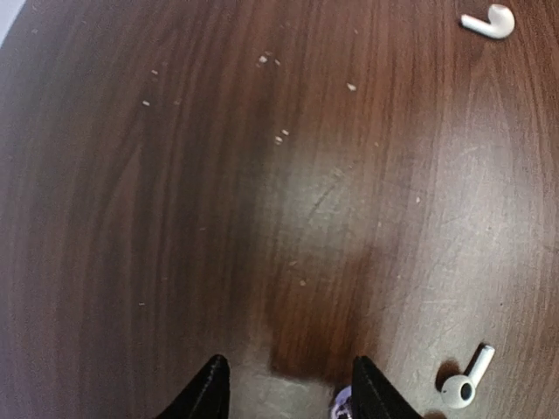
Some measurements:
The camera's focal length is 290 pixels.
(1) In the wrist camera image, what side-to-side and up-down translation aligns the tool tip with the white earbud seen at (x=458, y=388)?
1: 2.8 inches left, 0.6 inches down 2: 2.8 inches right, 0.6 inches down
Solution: 2
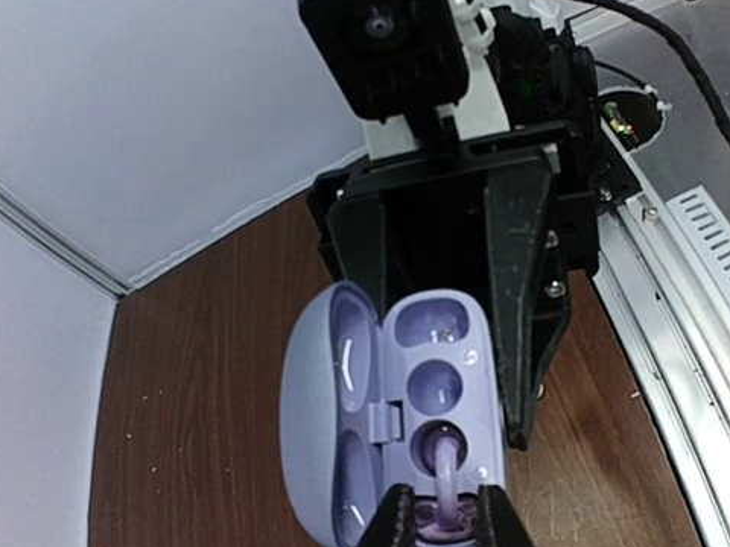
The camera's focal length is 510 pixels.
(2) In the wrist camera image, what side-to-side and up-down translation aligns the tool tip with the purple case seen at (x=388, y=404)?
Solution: 0.5 inches left, 0.2 inches up
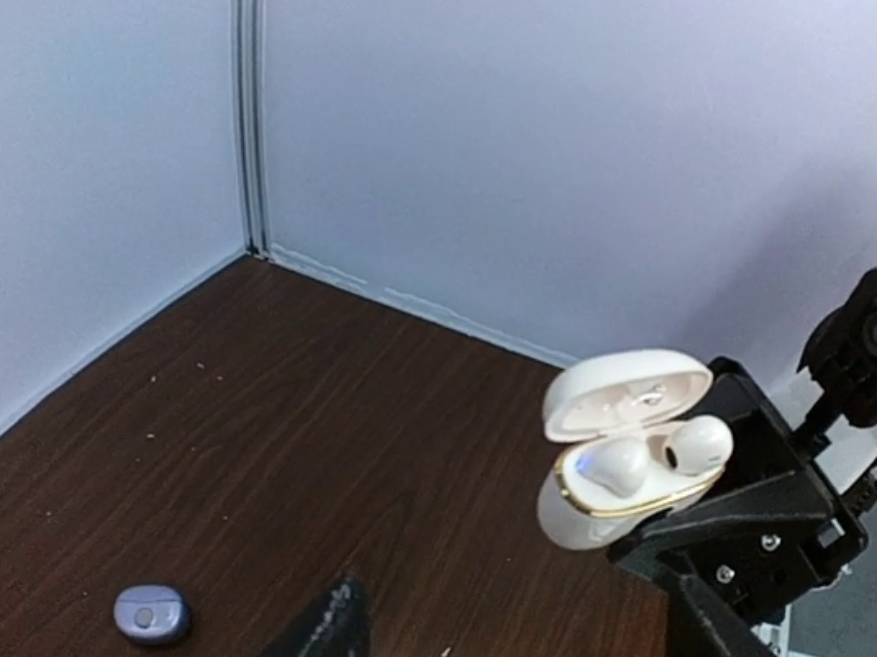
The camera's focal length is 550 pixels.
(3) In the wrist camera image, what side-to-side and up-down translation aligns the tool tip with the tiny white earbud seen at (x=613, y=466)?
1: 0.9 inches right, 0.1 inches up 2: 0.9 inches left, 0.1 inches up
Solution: 1
